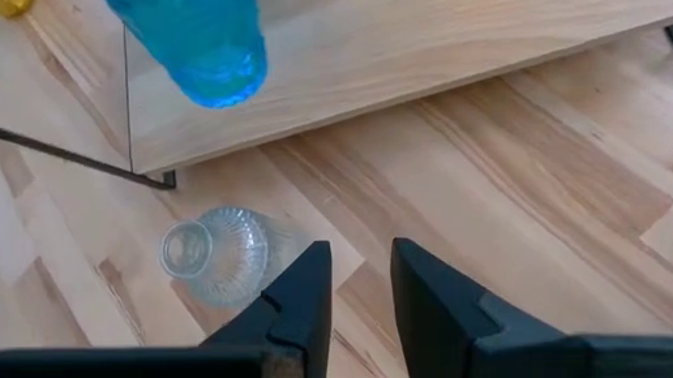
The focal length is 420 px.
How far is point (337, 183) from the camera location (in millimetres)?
329

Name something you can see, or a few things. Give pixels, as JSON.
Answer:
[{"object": "clear vase", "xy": [215, 257]}]

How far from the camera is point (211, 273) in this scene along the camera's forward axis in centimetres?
21.1

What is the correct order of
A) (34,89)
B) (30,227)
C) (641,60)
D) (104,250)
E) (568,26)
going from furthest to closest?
(34,89) > (30,227) > (104,250) > (641,60) > (568,26)

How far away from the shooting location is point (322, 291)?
77 mm

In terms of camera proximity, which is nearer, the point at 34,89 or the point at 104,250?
the point at 104,250

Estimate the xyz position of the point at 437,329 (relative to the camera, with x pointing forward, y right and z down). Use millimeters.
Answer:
(74, 17, 24)

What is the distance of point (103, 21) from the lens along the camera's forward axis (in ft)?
1.417

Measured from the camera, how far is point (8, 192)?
16.36 inches

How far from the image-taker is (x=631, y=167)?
280 millimetres

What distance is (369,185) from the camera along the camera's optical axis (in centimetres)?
32.3

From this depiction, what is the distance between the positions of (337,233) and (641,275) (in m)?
0.196

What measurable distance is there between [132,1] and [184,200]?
20.5 cm

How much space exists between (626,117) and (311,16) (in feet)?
0.750

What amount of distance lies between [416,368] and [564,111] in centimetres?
27.0

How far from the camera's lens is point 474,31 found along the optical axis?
279 millimetres

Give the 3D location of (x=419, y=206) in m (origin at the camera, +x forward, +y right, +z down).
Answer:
(0.310, 0.059, 0.013)

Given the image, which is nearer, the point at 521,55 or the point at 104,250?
the point at 521,55
